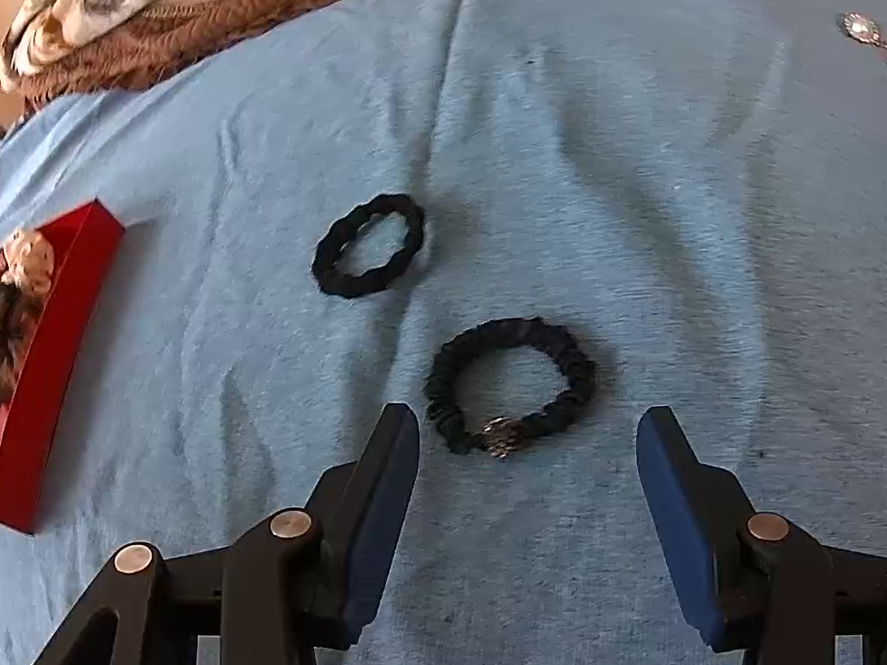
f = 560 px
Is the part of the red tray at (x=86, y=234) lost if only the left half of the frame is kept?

no

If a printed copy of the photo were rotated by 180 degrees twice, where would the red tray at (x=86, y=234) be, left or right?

left

